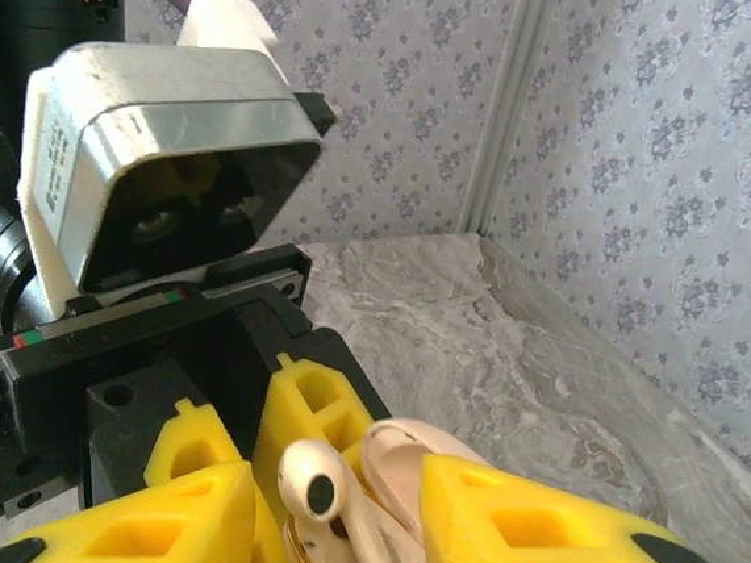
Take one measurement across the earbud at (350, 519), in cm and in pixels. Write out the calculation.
True size ≈ 3.0 cm
Edge pixels: (284, 453), (392, 561)
Apparent size = √((392 - 284)² + (561 - 453)²) = 153 px
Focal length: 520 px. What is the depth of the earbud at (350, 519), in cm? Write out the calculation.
Distance from the camera = focal length · true size / apparent size = 520 · 3.0 / 153 = 10.2 cm
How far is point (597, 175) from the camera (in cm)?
64.2
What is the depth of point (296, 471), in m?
0.094
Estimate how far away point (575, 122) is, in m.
0.670
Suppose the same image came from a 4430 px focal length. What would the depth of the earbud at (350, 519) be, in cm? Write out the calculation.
Distance from the camera = focal length · true size / apparent size = 4430 · 3.0 / 153 = 86.9 cm
